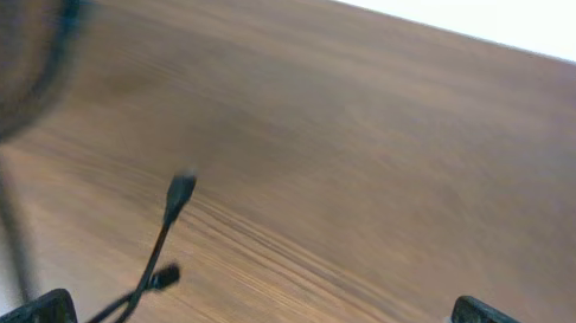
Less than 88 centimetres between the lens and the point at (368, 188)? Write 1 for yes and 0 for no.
1
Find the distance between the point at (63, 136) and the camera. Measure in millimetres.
487 millimetres
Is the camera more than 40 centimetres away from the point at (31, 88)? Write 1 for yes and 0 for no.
1
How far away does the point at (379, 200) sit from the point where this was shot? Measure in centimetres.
42.7 centimetres
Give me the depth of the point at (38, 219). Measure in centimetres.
42.4 centimetres
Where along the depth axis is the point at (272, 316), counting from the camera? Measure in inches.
14.3 inches
